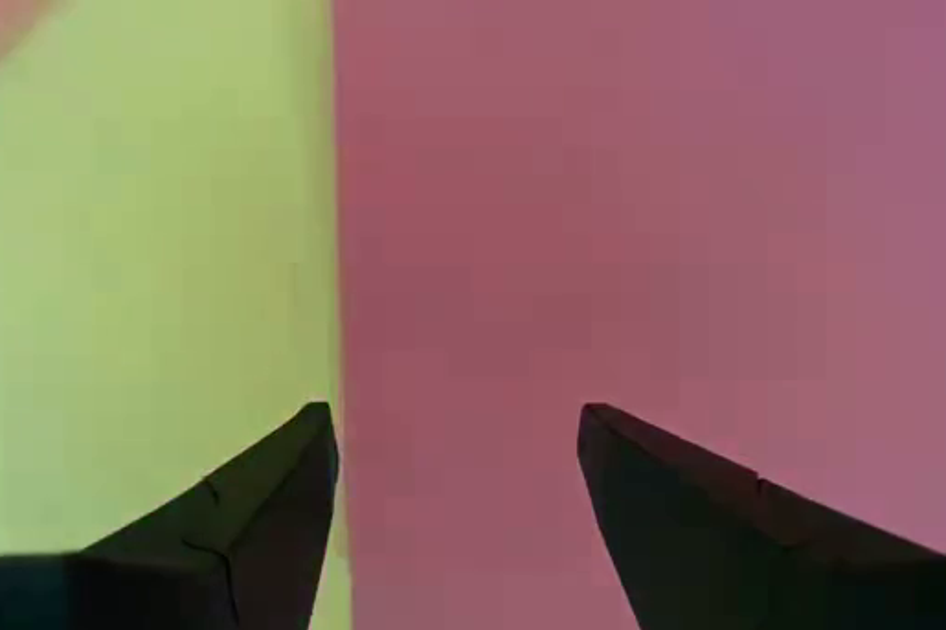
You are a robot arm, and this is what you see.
the red-pink sheet at (654,239) forward separation from the jaw tips along the gripper's axis = 3.3 cm
the yellow sheet at (87,311) depth along approach from the jaw tips = 2.3 cm
sideways and up-down end effector shift to the red-pink sheet at (654,239) = 4.3 cm to the right, 2.9 cm up
